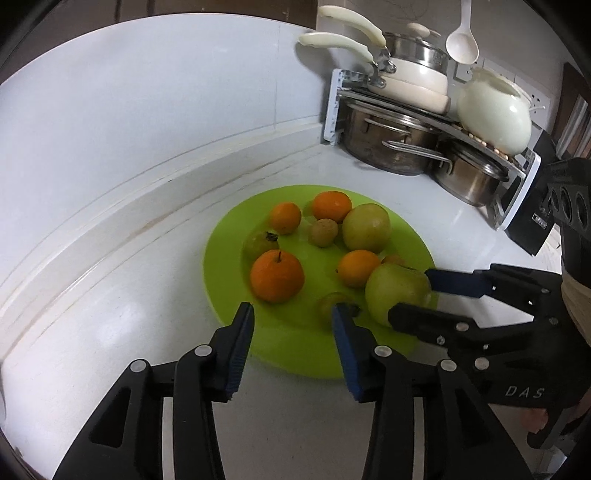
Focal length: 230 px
<question>Camera distance of the green plate at <229, 259>? Answer in mm.</question>
<answer>192 mm</answer>
<question>Between the green plate at <229, 259> and the point at <467, 359>, how far is it? Answer in mm.</question>
<answer>185 mm</answer>
<question>Looking at this photo, is the point at <311, 380> or the point at <206, 373> farther from where the picture was taken?</question>
<answer>the point at <311, 380></answer>
<question>What's the extra depth of the point at <405, 134> beyond the point at <467, 359>? Answer in mm.</question>
<answer>241 mm</answer>
<question>Give the depth of the point at <160, 189> relative to the camera. Answer in mm.</question>
<answer>226 mm</answer>
<question>which is deeper the point at <198, 307> or the point at <339, 325></question>
<answer>the point at <198, 307></answer>
<question>Find the real distance, not the image one, between the point at <311, 380> and the point at <405, 134>. Answer in mm.</question>
<answer>374 mm</answer>
